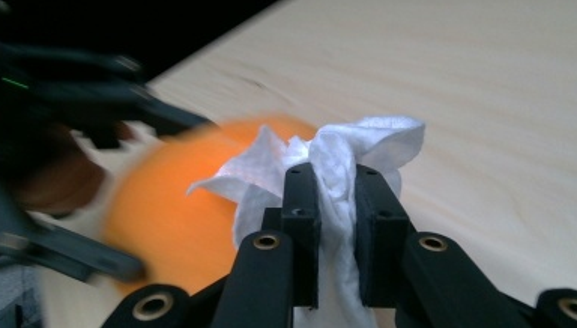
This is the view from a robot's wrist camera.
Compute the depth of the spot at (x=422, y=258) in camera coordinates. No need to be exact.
6 centimeters
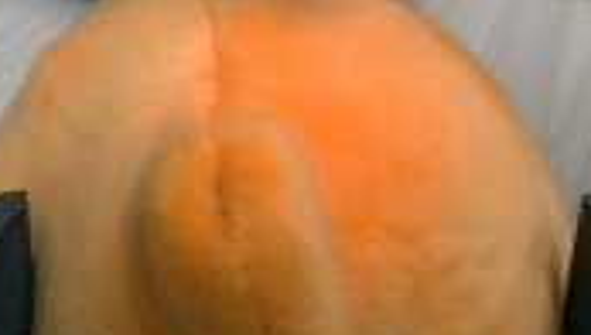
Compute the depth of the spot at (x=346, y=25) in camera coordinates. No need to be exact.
10 centimeters
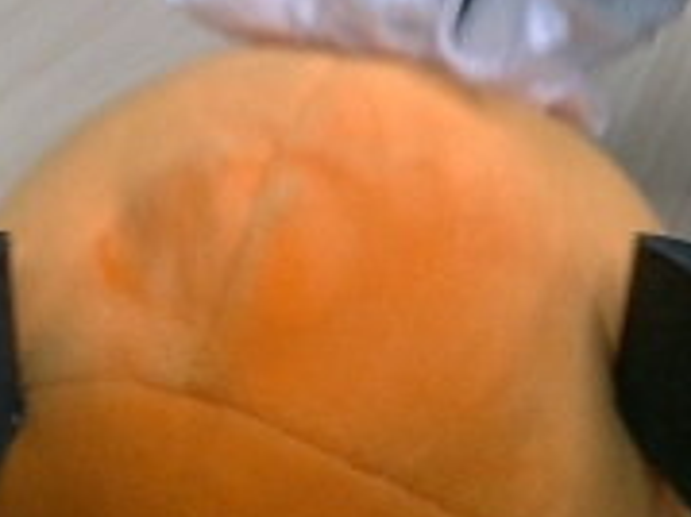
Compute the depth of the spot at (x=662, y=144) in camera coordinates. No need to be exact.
27 centimeters
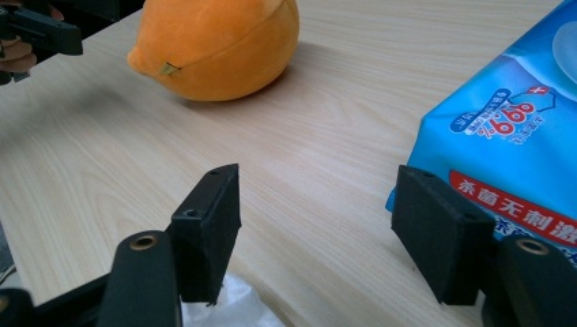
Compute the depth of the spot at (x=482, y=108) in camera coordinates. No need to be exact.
13 centimeters
